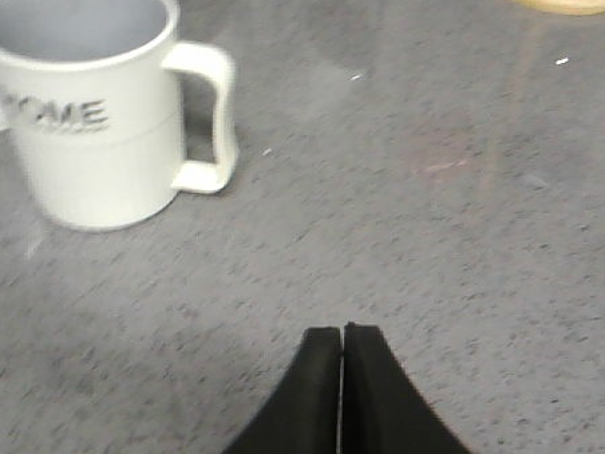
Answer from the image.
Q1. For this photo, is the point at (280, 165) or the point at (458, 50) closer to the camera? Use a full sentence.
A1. Of the point at (280, 165) and the point at (458, 50), the lower depth value goes to the point at (280, 165).

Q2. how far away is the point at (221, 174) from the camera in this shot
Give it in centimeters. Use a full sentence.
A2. The distance from the camera to the point at (221, 174) is 33.8 centimetres.

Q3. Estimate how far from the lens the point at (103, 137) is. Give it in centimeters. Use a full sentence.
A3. The point at (103, 137) appears at a camera distance of 29.7 centimetres.

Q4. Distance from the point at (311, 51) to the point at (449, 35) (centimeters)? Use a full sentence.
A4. Going straight from the point at (449, 35) to the point at (311, 51) covers 10.7 centimetres.

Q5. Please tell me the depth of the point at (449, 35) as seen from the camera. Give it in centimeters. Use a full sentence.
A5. The point at (449, 35) appears at a camera distance of 48.4 centimetres.

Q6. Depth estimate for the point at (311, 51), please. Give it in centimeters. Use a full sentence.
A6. The scene depth at the point at (311, 51) is 46.1 centimetres.

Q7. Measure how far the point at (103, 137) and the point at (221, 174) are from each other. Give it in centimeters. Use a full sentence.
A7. A straight line from the point at (103, 137) to the point at (221, 174) would be 6.3 centimetres long.

